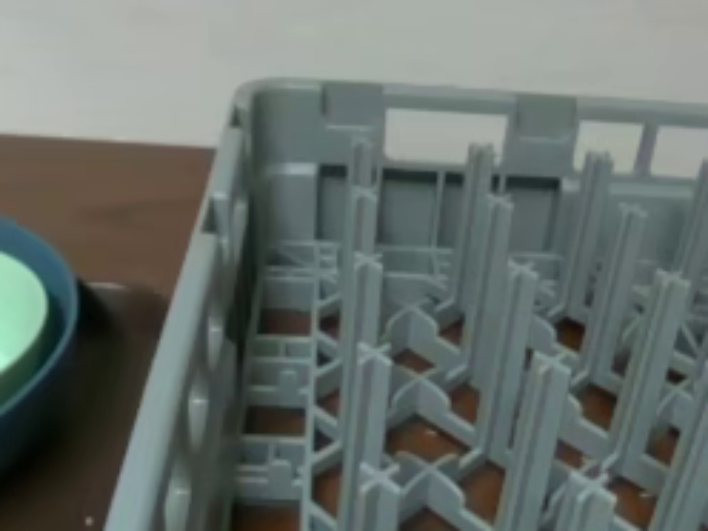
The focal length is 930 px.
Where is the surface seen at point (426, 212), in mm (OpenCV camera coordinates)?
(37, -27, 471)

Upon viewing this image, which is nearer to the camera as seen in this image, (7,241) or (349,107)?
(7,241)

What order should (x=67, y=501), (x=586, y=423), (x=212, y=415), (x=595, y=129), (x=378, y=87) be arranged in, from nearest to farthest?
(x=212, y=415) → (x=67, y=501) → (x=586, y=423) → (x=378, y=87) → (x=595, y=129)

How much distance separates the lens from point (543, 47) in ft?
1.922

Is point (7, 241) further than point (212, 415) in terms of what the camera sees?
Yes

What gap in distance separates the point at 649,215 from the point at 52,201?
0.329 m

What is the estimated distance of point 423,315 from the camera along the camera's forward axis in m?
0.423

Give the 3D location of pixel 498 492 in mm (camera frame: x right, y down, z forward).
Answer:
(54, 85, 343)

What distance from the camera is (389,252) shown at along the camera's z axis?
0.470m

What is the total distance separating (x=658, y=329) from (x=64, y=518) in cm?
22.3

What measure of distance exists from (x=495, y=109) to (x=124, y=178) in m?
0.243

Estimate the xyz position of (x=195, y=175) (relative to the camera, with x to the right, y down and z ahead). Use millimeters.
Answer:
(-98, -56, 580)

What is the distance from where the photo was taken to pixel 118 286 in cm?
45.5

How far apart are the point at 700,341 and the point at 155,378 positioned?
11.50 inches

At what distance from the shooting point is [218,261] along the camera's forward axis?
0.303 m

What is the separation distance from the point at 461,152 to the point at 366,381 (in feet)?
1.196

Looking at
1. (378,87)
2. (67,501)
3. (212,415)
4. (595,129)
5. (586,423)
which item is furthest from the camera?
(595,129)

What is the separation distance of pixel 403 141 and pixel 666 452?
0.303 metres

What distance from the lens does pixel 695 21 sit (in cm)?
57.7

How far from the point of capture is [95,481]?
343 mm

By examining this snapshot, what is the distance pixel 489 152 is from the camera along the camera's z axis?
1.352 ft

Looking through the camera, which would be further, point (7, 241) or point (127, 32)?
point (127, 32)

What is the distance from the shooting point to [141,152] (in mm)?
601
